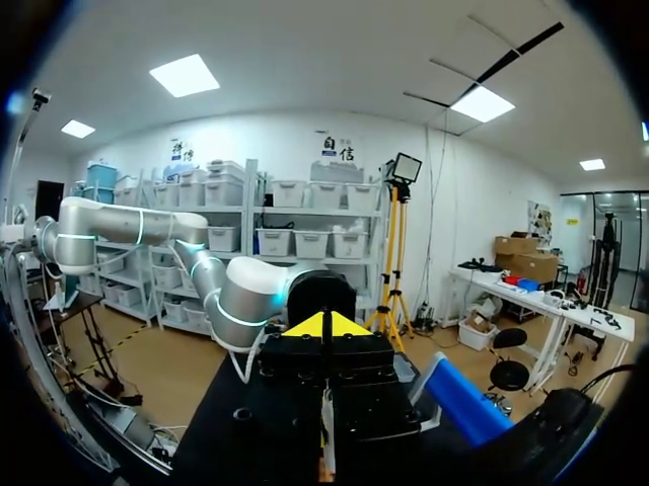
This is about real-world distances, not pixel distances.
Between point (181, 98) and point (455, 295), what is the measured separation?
13.939 feet

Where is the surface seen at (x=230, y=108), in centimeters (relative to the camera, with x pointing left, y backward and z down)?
(120.7, -208.1, -157.4)

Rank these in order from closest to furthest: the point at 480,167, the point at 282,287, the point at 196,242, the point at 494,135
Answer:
the point at 282,287 < the point at 196,242 < the point at 494,135 < the point at 480,167

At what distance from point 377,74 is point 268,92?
1149 millimetres

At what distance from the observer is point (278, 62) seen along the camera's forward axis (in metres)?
1.353

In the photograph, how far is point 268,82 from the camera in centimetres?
165.6

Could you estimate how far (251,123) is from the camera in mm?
2208

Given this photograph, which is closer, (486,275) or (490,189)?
(486,275)

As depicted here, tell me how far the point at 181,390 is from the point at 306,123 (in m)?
2.938

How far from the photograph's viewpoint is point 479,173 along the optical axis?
2507 millimetres

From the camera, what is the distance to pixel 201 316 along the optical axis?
1.733 m

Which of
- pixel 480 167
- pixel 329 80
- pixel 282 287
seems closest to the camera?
pixel 282 287

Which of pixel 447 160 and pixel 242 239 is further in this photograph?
pixel 447 160

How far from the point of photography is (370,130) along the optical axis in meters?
2.330

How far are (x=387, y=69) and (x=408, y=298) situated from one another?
8.311ft

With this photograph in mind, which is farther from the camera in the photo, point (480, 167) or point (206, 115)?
point (480, 167)

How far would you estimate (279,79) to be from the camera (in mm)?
1619

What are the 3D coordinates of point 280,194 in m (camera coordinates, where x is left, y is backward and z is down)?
(0.411, -1.754, -0.355)

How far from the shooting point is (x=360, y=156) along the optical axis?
2338mm

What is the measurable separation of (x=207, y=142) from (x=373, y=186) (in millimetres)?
2081

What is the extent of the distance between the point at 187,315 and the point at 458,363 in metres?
2.865

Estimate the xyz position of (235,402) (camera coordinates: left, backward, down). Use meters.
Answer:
(0.263, -0.425, 0.468)

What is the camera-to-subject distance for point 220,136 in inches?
85.97
